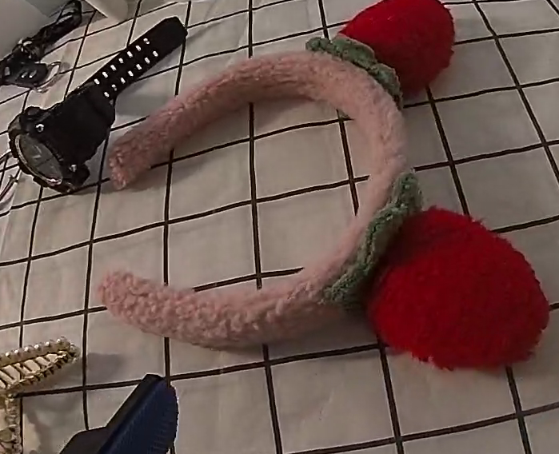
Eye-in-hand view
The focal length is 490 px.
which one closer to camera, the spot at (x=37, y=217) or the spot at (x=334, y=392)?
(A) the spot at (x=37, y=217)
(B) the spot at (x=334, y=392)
B

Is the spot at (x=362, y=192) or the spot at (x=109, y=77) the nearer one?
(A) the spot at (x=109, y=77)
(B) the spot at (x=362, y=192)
B

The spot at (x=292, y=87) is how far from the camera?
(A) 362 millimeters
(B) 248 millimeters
B

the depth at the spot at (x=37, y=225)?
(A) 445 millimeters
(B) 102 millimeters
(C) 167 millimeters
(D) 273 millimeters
D

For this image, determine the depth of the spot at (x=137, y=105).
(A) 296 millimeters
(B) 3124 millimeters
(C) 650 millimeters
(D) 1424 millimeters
A

